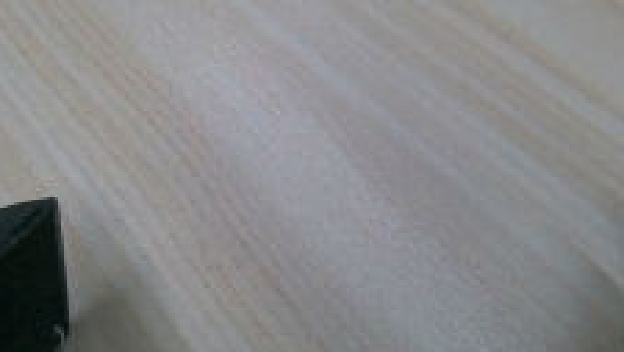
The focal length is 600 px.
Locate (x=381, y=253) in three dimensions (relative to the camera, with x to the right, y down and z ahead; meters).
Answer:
(0.012, 0.014, 0.105)

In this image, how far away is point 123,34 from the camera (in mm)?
126

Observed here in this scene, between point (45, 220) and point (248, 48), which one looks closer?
point (45, 220)

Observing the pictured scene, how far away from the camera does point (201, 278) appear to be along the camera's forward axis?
0.103 metres

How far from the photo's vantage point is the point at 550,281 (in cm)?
10.4

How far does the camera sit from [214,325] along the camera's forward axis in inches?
3.90

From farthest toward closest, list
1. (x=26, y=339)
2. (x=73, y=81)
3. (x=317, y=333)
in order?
(x=73, y=81)
(x=317, y=333)
(x=26, y=339)

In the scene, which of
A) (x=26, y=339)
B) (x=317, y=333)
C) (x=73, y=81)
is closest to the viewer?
(x=26, y=339)

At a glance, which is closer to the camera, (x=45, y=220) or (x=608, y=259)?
(x=45, y=220)

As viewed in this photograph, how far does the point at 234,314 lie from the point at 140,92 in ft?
0.161

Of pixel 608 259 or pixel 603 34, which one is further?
pixel 603 34

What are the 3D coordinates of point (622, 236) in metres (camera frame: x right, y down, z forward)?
(0.055, 0.011, 0.108)

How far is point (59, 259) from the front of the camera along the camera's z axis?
8.2 cm

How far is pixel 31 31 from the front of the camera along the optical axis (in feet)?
0.413

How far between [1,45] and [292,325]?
0.279ft

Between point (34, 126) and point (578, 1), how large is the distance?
0.382 feet

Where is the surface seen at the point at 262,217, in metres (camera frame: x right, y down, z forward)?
(-0.009, 0.007, 0.108)

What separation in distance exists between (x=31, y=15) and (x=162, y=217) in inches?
2.28

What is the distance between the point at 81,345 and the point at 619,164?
10.1cm

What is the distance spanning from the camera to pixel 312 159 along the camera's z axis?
114 millimetres

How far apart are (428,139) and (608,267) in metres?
0.038

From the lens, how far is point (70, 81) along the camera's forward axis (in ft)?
0.395

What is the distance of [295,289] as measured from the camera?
0.102m
